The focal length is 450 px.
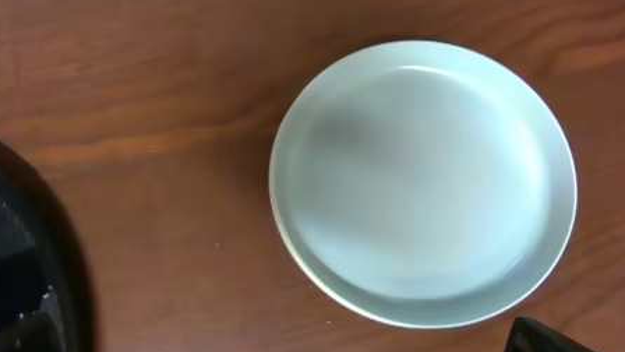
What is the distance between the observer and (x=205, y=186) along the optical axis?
12.22 inches

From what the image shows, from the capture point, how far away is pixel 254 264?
0.296 m

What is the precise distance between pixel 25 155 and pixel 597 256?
15.69 inches

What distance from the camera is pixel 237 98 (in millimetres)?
331

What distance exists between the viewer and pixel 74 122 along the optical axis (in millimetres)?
319

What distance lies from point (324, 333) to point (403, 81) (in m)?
0.181

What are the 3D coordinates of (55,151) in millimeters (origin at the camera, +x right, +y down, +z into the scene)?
(-185, -18, 312)

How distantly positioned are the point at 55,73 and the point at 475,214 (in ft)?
1.051

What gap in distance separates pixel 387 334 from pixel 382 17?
0.233 m

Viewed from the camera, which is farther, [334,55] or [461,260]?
[334,55]

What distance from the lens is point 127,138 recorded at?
317 millimetres

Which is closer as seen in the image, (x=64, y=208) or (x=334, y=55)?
(x=64, y=208)

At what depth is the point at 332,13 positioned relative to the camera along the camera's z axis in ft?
1.169

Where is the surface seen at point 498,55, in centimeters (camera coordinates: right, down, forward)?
(13.8, -9.0, 35.2)

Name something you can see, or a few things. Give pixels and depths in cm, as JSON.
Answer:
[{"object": "plates", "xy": [423, 180], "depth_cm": 31.4}]

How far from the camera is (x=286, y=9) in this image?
35.6cm

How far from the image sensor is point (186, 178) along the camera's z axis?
1.021ft
